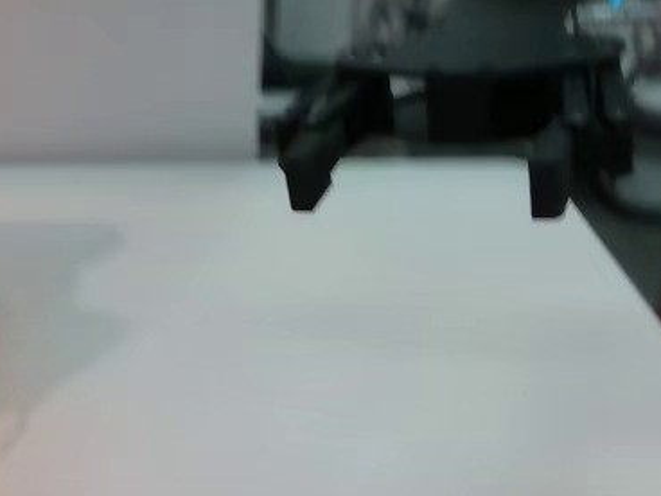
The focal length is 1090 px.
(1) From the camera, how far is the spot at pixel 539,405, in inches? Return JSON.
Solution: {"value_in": 19.3}
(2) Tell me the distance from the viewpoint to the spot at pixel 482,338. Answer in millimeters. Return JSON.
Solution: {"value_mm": 539}
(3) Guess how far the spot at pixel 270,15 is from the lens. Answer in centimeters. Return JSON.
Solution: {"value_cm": 237.4}
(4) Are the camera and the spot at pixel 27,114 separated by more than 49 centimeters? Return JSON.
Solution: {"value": true}
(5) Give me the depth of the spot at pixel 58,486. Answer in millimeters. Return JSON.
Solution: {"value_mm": 422}
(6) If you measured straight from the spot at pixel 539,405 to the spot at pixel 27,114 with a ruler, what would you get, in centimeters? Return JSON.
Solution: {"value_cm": 39.9}
